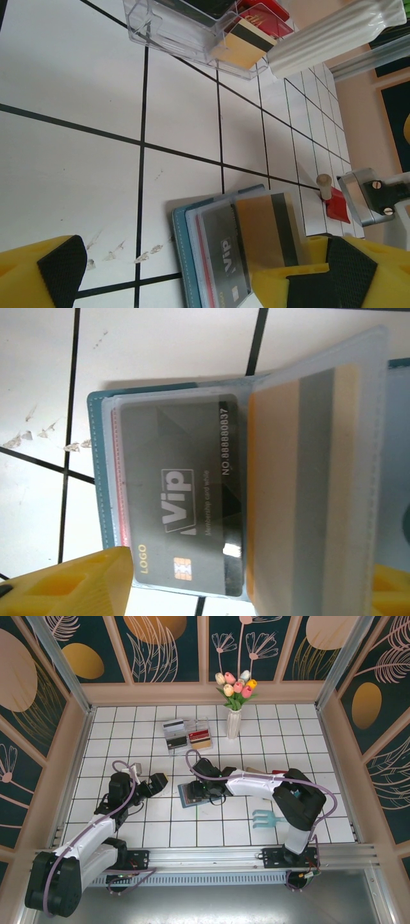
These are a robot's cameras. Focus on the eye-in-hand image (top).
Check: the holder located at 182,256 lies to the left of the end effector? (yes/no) Yes.
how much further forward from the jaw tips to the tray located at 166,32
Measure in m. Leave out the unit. 0.21
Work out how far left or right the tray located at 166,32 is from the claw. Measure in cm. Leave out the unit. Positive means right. -4
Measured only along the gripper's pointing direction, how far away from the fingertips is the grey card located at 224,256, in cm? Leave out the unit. 9
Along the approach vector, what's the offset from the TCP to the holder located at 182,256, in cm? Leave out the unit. 7
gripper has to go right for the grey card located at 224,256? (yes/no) Yes.
